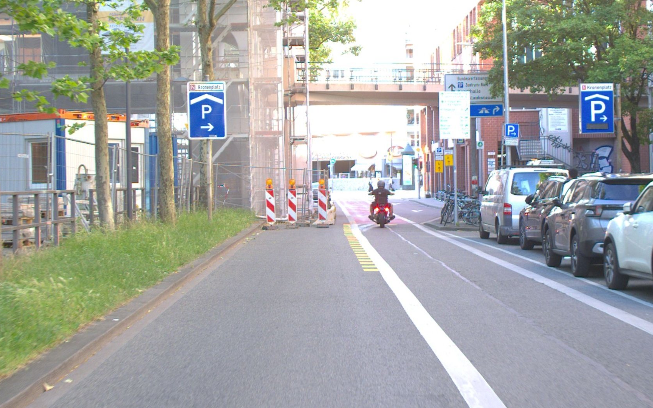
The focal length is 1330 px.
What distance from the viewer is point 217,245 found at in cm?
2665

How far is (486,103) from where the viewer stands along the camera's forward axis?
49.4 meters

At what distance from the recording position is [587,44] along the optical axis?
4113 centimetres

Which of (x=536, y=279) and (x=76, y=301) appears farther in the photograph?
(x=536, y=279)

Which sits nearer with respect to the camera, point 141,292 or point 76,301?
point 76,301

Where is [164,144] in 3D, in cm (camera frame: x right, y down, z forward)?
(-477, -174, 3918)

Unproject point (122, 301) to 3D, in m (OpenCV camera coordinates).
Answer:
(-2.23, 1.06, 14.58)

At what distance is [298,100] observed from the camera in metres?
57.7

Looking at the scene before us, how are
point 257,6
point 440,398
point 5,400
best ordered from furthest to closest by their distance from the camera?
point 257,6, point 440,398, point 5,400

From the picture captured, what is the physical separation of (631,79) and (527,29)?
5125mm

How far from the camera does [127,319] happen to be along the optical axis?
13836mm

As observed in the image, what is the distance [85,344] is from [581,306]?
23.6 feet

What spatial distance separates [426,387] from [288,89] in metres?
40.0

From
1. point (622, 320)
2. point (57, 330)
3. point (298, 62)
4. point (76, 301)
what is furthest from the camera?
point (298, 62)

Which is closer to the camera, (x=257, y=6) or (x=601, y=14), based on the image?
(x=601, y=14)

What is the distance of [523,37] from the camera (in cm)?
4272

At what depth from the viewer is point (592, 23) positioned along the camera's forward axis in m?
41.4

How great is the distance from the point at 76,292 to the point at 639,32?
121ft

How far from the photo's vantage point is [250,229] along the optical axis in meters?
36.5

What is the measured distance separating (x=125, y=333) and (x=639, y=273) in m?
7.96

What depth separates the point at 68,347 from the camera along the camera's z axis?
1151 cm

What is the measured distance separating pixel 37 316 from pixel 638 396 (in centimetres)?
513

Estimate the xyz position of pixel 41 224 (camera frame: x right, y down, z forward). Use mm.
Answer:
(-5020, 355, 23450)
